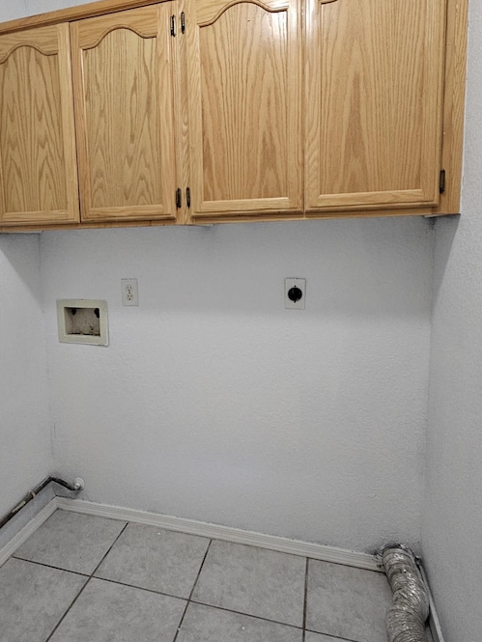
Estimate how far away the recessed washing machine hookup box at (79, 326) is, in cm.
197.8
